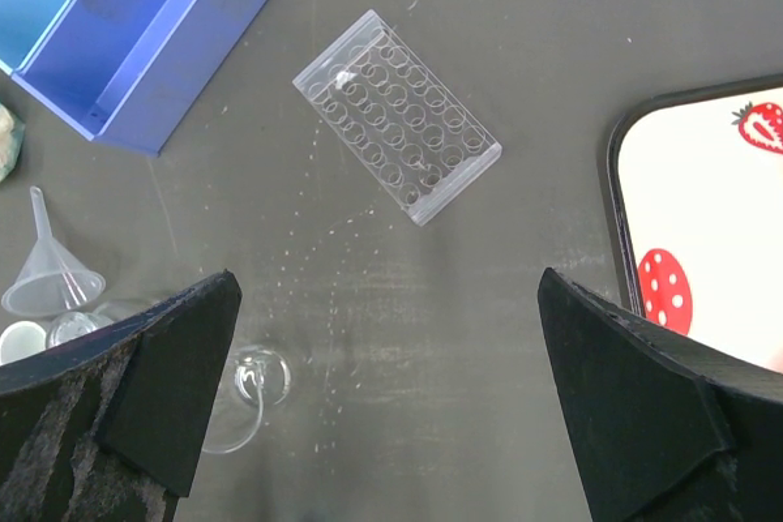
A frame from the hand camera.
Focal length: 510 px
<question>For someone facing the lens head-on, which arm, left or right, would have to reach across their body to touch the small plastic bag @ (1, 127)?</question>
<answer>left</answer>
<question>After flipping this image so top swaps with bottom, is the funnel @ (54, 283) on the right or left?</question>
<answer>left</answer>
<question>Measuring sideways from the strawberry-patterned tray @ (715, 179), which edge of the frame, left or right, could a ruler reach in the shortest distance?</question>
<answer>right</answer>
